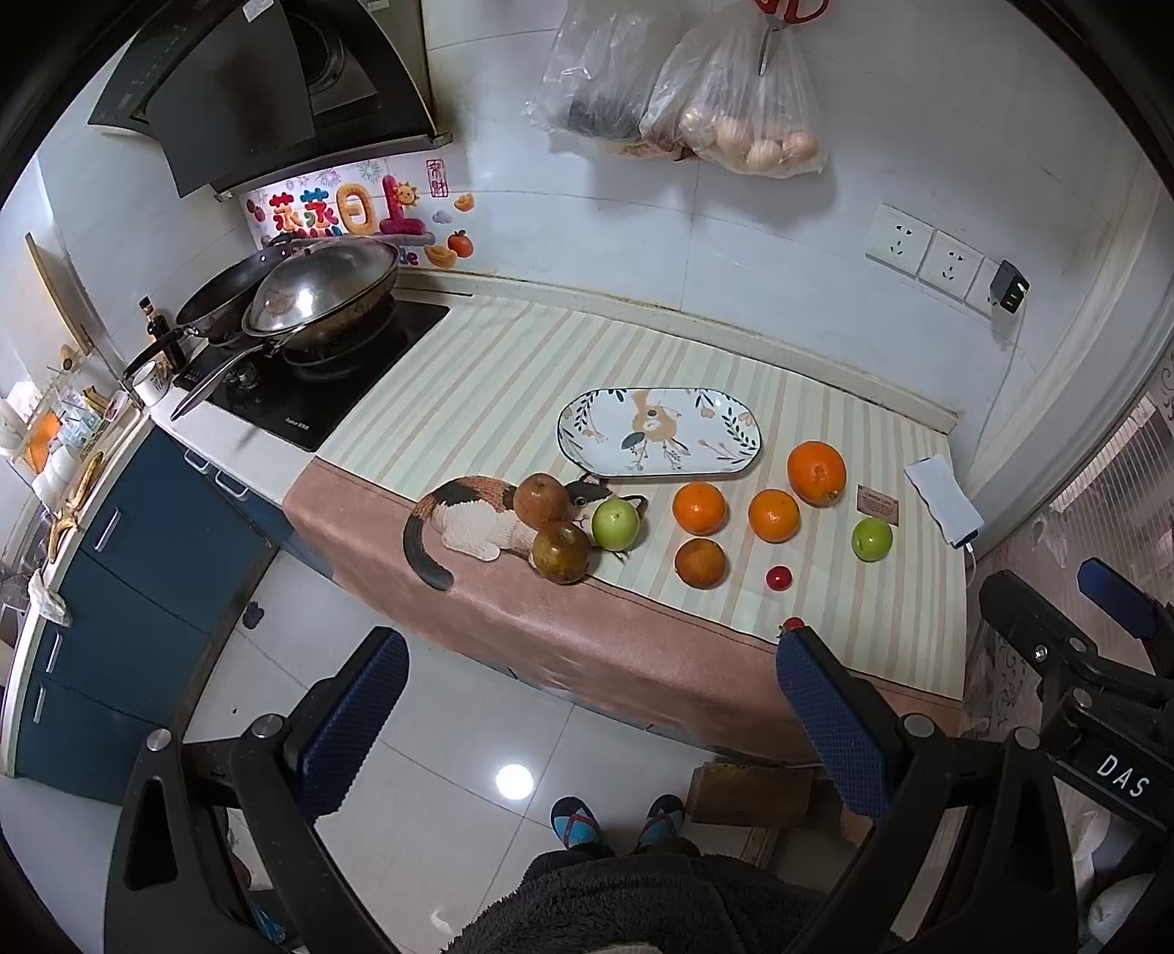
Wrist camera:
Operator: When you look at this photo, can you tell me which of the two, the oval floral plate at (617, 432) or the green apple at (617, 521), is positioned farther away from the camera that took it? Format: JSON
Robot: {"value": "oval floral plate"}
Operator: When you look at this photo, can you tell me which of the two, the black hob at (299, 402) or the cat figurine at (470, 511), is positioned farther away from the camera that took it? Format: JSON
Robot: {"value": "black hob"}
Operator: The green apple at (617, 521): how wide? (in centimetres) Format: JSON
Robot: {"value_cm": 5.2}
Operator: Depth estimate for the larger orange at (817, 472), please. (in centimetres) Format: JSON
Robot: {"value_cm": 51.1}
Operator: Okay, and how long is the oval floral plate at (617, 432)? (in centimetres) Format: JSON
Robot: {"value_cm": 28.0}
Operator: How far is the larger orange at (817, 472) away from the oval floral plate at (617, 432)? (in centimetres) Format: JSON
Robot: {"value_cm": 27.3}
